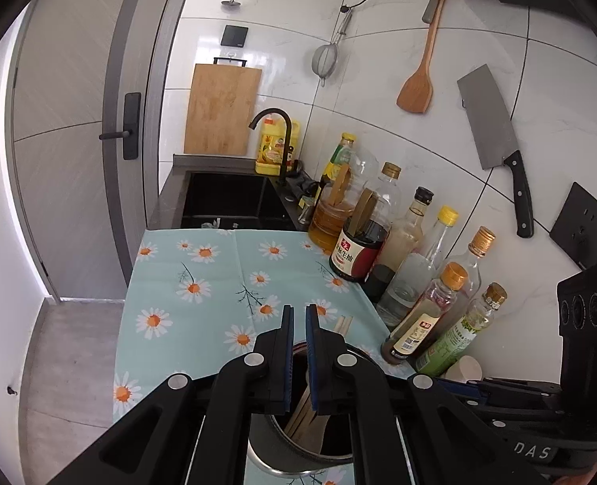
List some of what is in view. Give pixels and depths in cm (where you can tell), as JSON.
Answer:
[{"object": "cleaver", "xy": [496, 137]}, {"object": "pot", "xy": [267, 441], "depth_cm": 12.8}]

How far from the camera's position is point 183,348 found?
0.992ft

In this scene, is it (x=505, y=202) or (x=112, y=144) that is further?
(x=112, y=144)

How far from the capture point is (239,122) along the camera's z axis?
0.838 meters

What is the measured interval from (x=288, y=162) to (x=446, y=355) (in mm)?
837

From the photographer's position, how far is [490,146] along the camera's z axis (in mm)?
272

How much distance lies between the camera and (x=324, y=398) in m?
0.064

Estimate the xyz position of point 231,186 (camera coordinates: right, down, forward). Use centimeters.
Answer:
(-26.3, -22.0, 91.7)

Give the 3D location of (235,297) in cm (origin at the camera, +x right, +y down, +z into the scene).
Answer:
(-11.1, 9.6, 41.0)

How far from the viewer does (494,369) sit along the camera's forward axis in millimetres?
256

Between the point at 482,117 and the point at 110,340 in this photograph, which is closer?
the point at 482,117

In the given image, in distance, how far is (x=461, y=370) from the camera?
0.848 feet

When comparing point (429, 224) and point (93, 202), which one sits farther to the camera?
point (93, 202)

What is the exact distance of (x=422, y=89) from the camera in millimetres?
385

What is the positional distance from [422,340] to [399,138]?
0.420 metres

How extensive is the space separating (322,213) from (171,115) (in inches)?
27.70

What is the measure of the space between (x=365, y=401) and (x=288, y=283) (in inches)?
16.50

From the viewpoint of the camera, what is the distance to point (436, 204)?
0.400 metres
